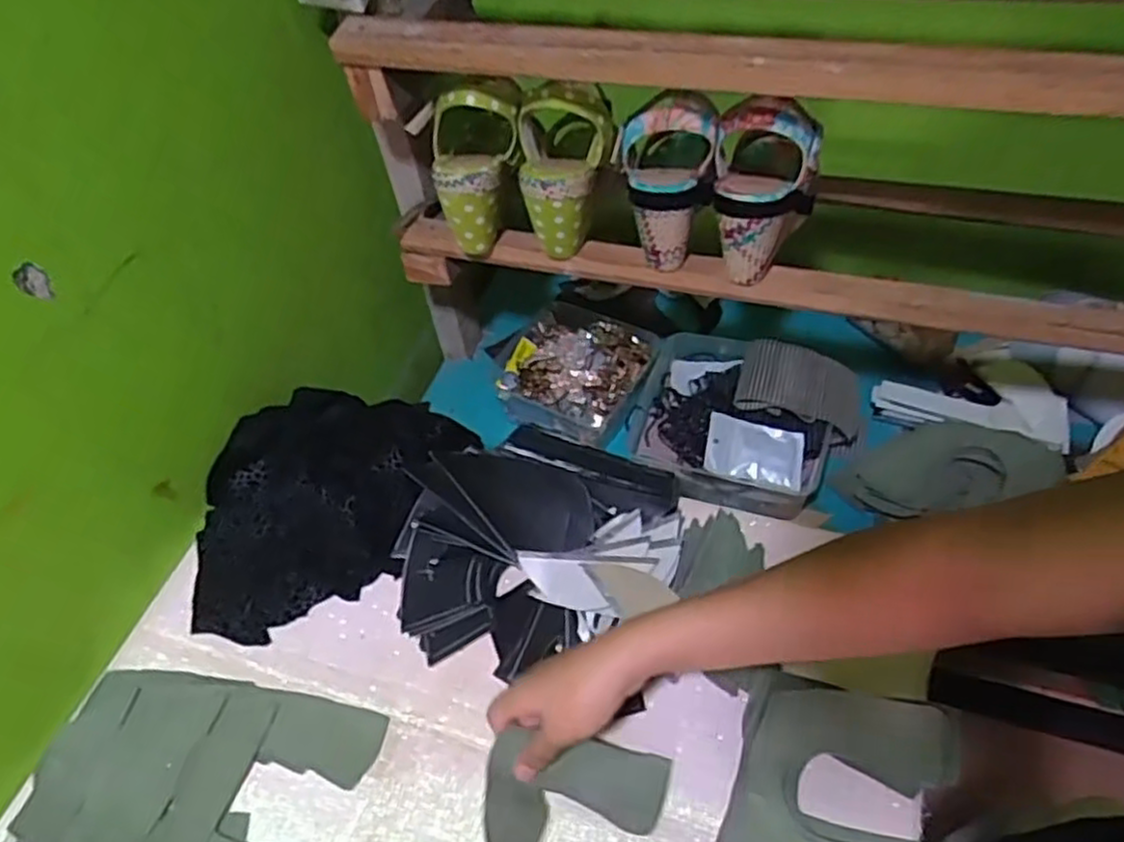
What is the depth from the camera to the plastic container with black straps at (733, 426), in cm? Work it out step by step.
Opposite edges: (628, 426), (864, 426)
Actual size across the view ≈ 25.4 cm
Size in pixels = 864 - 628 = 236 px
Focal length ≈ 740 px
Distance from the camera = focal length * actual size / size in pixels = 740 * 25.4 / 236 = 79.6 cm
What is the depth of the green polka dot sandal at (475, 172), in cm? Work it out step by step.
Opposite edges: (483, 79), (470, 257)
Actual size across the view ≈ 15.9 cm
Size in pixels = sqrt((483 - 470)^2 + (257 - 79)^2) = 178 px
Distance from the camera = focal length * actual size / size in pixels = 740 * 15.9 / 178 = 66.1 cm
